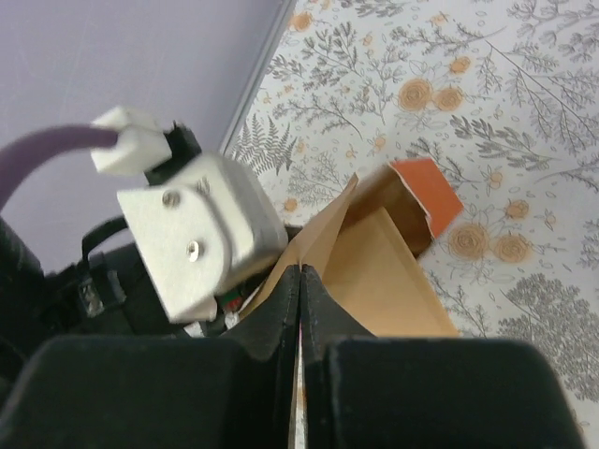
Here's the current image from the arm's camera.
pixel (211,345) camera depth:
3.4 centimetres.
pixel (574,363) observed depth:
32.3 centimetres.
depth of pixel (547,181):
34.8 centimetres.
